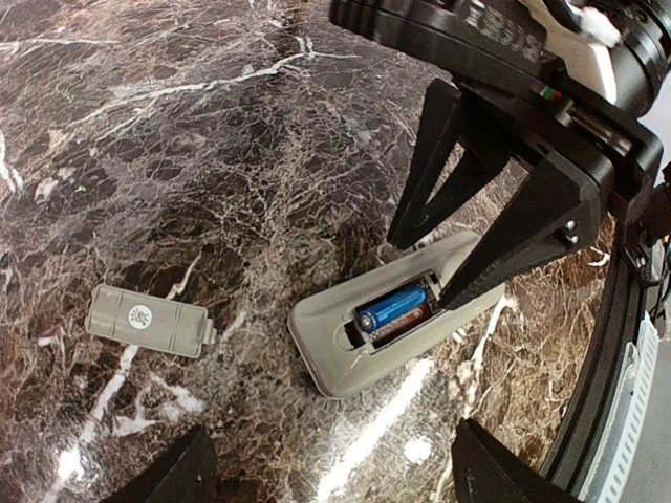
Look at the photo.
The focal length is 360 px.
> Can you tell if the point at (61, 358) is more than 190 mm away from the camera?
No.
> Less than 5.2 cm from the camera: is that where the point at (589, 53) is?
No.
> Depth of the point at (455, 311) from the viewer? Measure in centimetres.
17.9 cm.
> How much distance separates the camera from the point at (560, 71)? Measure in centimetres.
10.2 cm.
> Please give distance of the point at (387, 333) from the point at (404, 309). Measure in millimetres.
14 mm.
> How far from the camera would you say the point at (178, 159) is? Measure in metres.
0.186 m.
